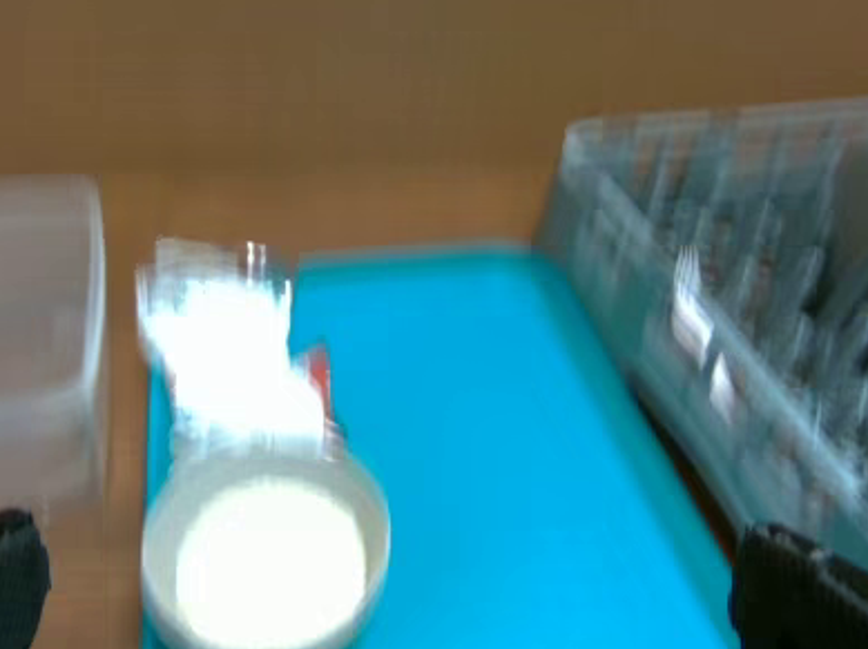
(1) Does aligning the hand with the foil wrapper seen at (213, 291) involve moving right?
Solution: no
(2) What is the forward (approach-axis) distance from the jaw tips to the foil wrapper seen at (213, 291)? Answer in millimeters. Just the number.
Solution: 348
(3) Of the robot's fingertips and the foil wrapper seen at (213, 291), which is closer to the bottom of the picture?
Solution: the robot's fingertips
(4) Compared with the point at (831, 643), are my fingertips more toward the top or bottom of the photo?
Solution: top
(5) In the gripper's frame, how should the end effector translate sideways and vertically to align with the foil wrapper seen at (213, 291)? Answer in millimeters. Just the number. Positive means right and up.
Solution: [-115, -131]
